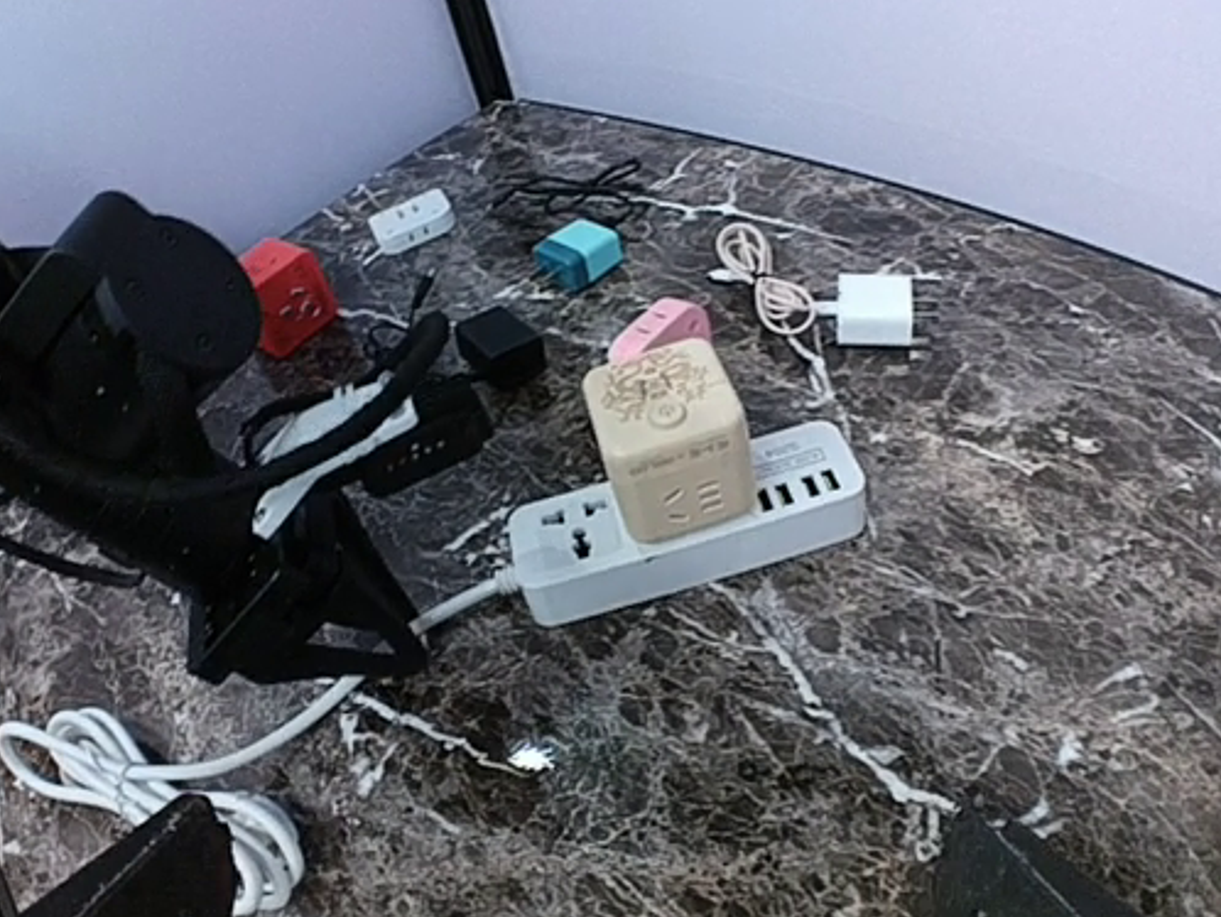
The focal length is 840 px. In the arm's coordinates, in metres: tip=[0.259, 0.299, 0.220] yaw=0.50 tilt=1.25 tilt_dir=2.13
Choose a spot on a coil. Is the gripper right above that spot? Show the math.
Coil: pixel (94, 761)
Going straight down, the gripper lands: below the picture
Gap right in the picture ~ -0.279 m
Gap up in the picture ~ 0.100 m
Picture right, in the arm's axes = (cos(yaw), sin(yaw)) = (cos(0.50), sin(0.50)) = (0.878, 0.479)
Picture up, in the arm's axes = (-sin(yaw), cos(yaw)) = (-0.479, 0.878)
Move = gap right * picture right + gap up * picture up = -0.279 * (0.878, 0.479) + 0.100 * (-0.479, 0.878) = (-0.293, -0.046) m
Goal = tip + move = (0.259, 0.299) + (-0.293, -0.046) = (-0.034, 0.253) m
Length of the move = sqrt((-0.293)**2 + (-0.046)**2) = 0.297 m
Lined up (within 0.02 m)? 0.297 >= 0.02, so no
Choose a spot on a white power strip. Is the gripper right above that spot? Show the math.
White power strip: pixel (687, 562)
Going straight down, the gripper lands: below the picture
Gap right in the picture ~ 0.005 m
Gap up in the picture ~ 0.188 m
Picture right, in the arm's axes = (cos(yaw), sin(yaw)) = (cos(0.50), sin(0.50)) = (0.878, 0.479)
Picture up, in the arm's axes = (-sin(yaw), cos(yaw)) = (-0.479, 0.878)
Move = gap right * picture right + gap up * picture up = 0.005 * (0.878, 0.479) + 0.188 * (-0.479, 0.878) = (-0.086, 0.167) m
Goal = tip + move = (0.259, 0.299) + (-0.086, 0.167) = (0.173, 0.466) m
Length of the move = sqrt((-0.086)**2 + 0.167**2) = 0.188 m
Lined up (within 0.02 m)? 0.188 >= 0.02, so no
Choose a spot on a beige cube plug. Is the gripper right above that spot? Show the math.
Beige cube plug: pixel (668, 442)
Going straight down, the gripper lands: below the picture
Gap right in the picture ~ 0.005 m
Gap up in the picture ~ 0.199 m
Picture right, in the arm's axes = (cos(yaw), sin(yaw)) = (cos(0.50), sin(0.50)) = (0.878, 0.479)
Picture up, in the arm's axes = (-sin(yaw), cos(yaw)) = (-0.479, 0.878)
Move = gap right * picture right + gap up * picture up = 0.005 * (0.878, 0.479) + 0.199 * (-0.479, 0.878) = (-0.091, 0.177) m
Goal = tip + move = (0.259, 0.299) + (-0.091, 0.177) = (0.168, 0.476) m
Length of the move = sqrt((-0.091)**2 + 0.177**2) = 0.199 m
Lined up (within 0.02 m)? 0.199 >= 0.02, so no
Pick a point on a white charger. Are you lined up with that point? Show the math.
White charger: pixel (883, 307)
Going straight down, the gripper lands: below the picture
Gap right in the picture ~ 0.128 m
Gap up in the picture ~ 0.328 m
Picture right, in the arm's axes = (cos(yaw), sin(yaw)) = (cos(0.50), sin(0.50)) = (0.878, 0.479)
Picture up, in the arm's axes = (-sin(yaw), cos(yaw)) = (-0.479, 0.878)
Move = gap right * picture right + gap up * picture up = 0.128 * (0.878, 0.479) + 0.328 * (-0.479, 0.878) = (-0.045, 0.349) m
Goal = tip + move = (0.259, 0.299) + (-0.045, 0.349) = (0.214, 0.648) m
Length of the move = sqrt((-0.045)**2 + 0.349**2) = 0.352 m
Lined up (within 0.02 m)? 0.352 >= 0.02, so no
